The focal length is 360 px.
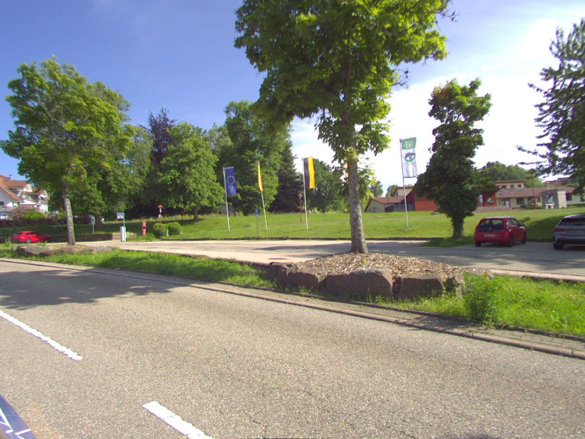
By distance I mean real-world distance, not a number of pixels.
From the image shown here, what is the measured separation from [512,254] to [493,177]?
27.9 feet

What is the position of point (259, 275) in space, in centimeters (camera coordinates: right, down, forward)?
(-86, 139, 926)

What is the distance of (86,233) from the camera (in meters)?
47.3

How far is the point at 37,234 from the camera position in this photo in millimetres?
43616

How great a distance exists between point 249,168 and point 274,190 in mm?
12164

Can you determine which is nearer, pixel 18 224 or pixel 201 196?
pixel 201 196

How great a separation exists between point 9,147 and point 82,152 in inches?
152

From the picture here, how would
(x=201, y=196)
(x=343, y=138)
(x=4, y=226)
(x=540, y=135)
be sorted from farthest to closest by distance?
1. (x=4, y=226)
2. (x=201, y=196)
3. (x=540, y=135)
4. (x=343, y=138)

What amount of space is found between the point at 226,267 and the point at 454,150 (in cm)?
1524

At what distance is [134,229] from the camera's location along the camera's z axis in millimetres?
49913

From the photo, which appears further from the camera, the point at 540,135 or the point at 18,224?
the point at 18,224

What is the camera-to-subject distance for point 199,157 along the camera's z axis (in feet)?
158

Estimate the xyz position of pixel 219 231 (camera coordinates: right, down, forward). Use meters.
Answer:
(-9.85, 1.52, 49.27)

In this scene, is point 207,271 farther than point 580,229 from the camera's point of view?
No

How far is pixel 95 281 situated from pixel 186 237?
32.3 metres

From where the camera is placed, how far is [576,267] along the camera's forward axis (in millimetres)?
10792

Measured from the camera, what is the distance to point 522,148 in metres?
22.5

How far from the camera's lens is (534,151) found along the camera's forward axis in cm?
2189

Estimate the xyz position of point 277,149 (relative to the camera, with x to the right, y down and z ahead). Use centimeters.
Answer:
(-281, -1303, 6923)

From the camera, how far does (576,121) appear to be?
18.0m

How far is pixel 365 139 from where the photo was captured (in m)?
8.84

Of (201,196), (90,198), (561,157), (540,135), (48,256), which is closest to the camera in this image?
(48,256)

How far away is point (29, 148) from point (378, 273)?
18.8 m
